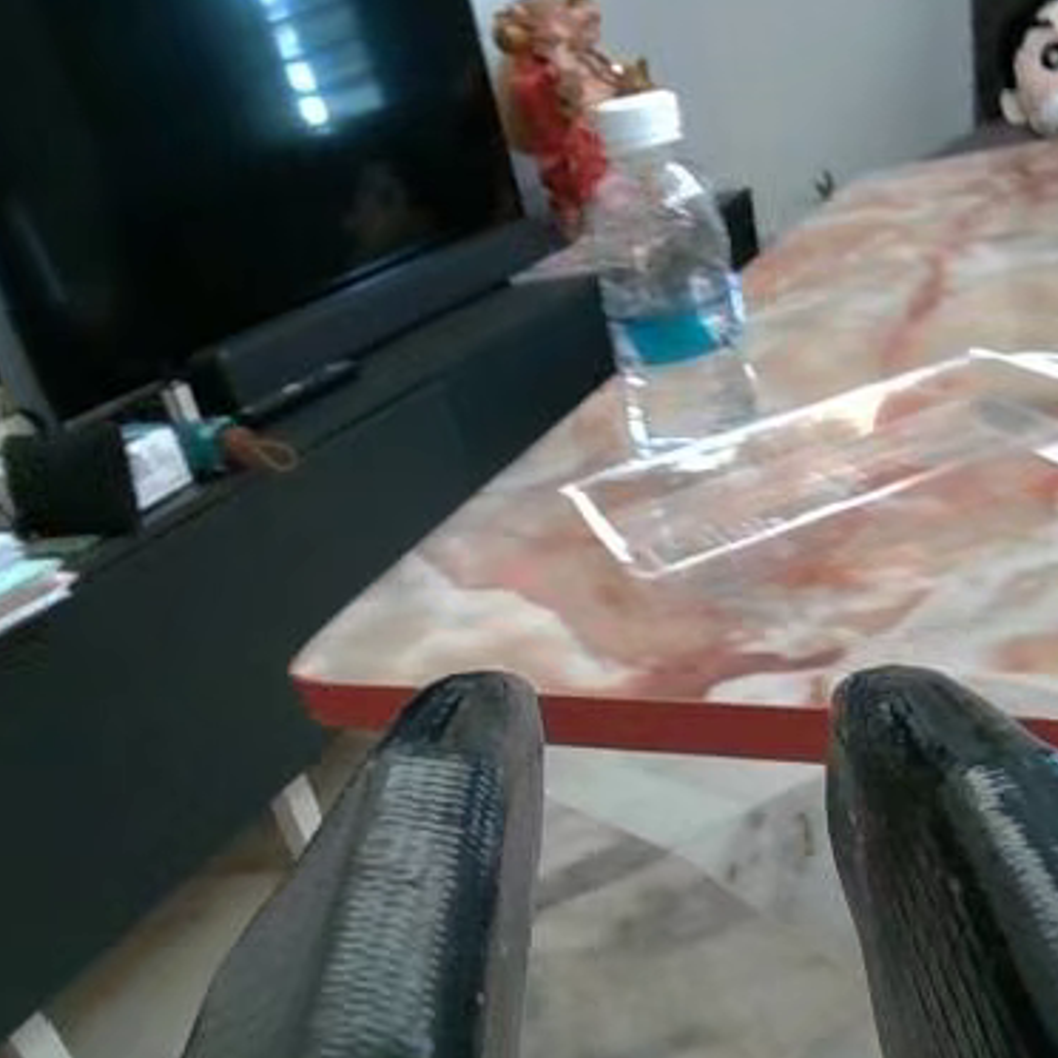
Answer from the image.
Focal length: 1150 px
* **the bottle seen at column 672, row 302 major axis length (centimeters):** 12.7
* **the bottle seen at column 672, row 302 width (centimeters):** 5.0
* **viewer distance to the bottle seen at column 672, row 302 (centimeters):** 43.5
